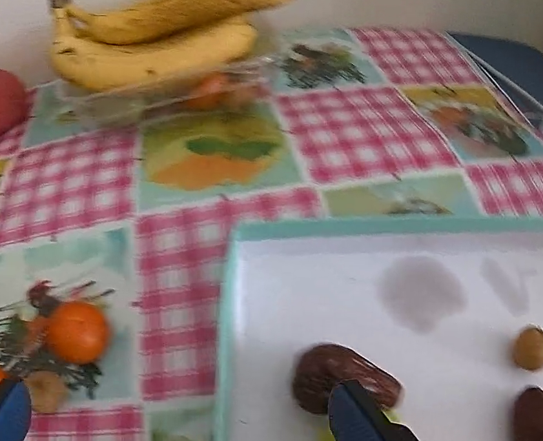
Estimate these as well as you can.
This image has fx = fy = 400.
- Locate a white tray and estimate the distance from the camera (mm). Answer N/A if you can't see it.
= (425, 245), 234 millimeters
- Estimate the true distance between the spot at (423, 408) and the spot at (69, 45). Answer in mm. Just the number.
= 343
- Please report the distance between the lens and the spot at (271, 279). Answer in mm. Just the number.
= 225
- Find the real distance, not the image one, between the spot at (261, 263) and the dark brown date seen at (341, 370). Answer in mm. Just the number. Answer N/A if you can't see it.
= 86
